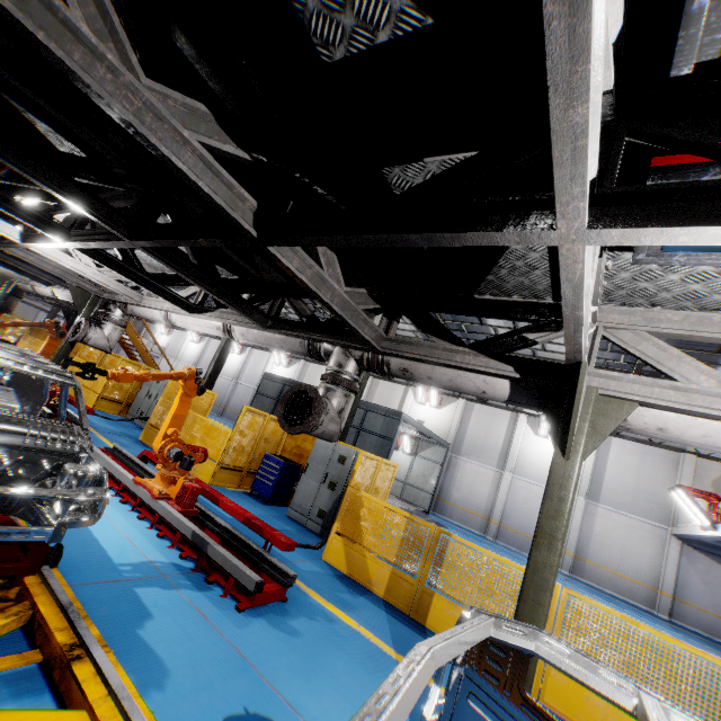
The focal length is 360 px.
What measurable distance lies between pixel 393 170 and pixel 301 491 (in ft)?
28.3

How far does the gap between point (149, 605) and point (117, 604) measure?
0.30 metres

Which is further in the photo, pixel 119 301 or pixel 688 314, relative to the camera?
pixel 119 301

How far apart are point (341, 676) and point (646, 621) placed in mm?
17184

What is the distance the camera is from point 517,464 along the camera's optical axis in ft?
74.1

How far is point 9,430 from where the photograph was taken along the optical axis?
3604mm

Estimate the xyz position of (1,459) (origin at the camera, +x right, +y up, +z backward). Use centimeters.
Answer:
(-352, -97, -354)

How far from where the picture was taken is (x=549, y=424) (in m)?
3.07

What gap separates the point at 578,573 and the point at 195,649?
22326 millimetres

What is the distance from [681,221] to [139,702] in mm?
3994

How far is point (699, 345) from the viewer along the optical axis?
11688 millimetres

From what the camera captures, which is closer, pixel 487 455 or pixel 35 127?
pixel 35 127

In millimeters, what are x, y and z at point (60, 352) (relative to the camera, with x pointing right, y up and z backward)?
(-6949, 196, -8344)

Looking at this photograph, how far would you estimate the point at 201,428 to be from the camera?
10.5 m

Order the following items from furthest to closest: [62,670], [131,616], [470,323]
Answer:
[470,323] > [131,616] > [62,670]

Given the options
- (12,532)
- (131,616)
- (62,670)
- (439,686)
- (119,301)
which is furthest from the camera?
(119,301)

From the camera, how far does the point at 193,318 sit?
6.63 metres

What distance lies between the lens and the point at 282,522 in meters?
8.70

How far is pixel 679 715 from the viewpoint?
1.30m

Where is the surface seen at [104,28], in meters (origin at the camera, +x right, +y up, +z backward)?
(-1.21, 1.57, -1.71)

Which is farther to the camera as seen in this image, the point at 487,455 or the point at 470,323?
the point at 487,455

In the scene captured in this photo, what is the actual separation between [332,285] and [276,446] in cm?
901

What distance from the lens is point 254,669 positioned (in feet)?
11.4
